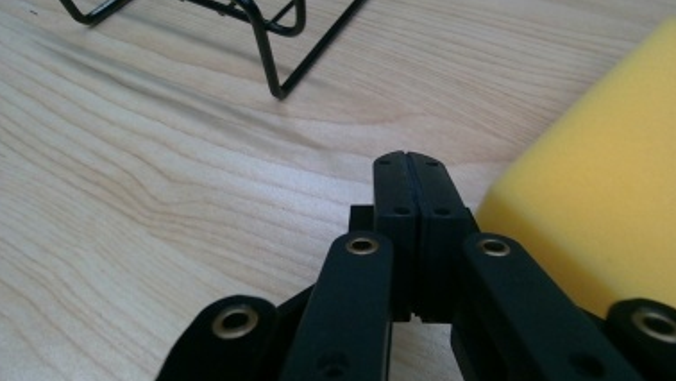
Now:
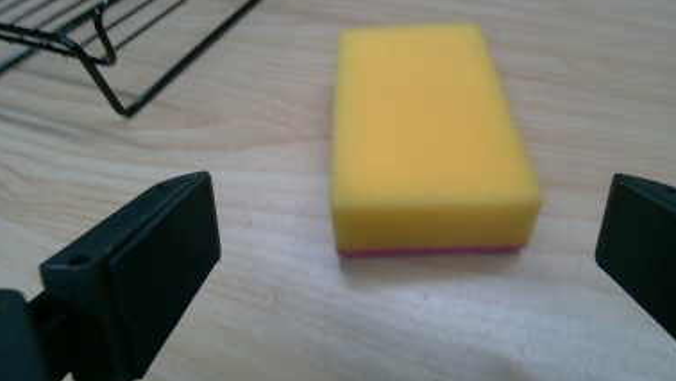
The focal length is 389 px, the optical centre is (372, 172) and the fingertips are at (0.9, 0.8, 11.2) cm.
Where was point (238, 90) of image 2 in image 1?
[417, 75]
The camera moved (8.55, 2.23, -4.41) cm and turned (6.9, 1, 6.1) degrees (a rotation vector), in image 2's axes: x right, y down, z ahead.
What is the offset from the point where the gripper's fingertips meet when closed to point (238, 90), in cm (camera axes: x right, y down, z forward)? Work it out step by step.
In image 1: (417, 75)
Lens distortion: small
With the camera's turn undone = (417, 75) rotated by (-6.9, -1, -6.1) degrees = (401, 120)
Shift in x = 401 - 238 = 163 px
Pixels from centre = 401 - 372 = 29 px
Depth = (focal length · move right - pixels from centre · move ahead) / shift = (389 · 8.55 - 29 · (-4.41)) / 163 = (3325.95 - (-127.89)) / 163 = 3453.84 / 163 = 21.2 cm
Right of the camera = (x - centre x) · depth / focal length = (238 - 372) · 21.2 / 389 = -7.3 cm
Down from the camera = (y - centre y) · depth / focal length = (90 - 172) · 21.2 / 389 = -4.5 cm
Offset = (right, down, depth) - fingertips = (-7.3, -4.5, 21.2) - (0.9, 0.8, 11.2) = (-8.2, -5.3, 10.0) cm
Between the fingers? no
